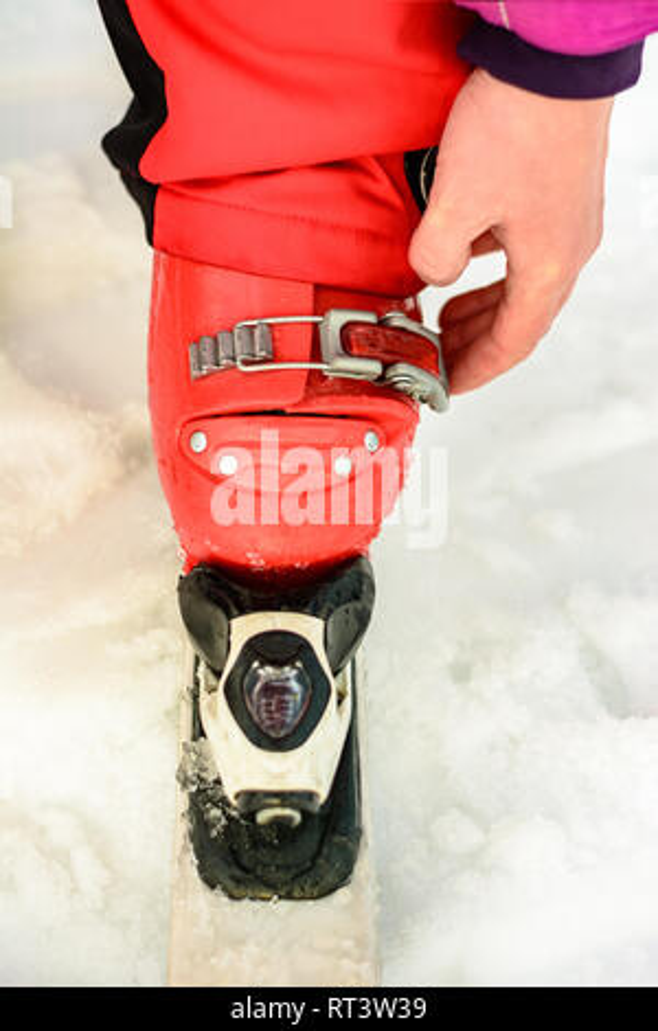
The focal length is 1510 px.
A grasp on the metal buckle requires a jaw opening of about 25 mm.
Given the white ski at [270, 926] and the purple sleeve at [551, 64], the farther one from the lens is the white ski.
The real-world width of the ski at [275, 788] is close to 84 mm.
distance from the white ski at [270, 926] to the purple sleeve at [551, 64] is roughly 399 mm
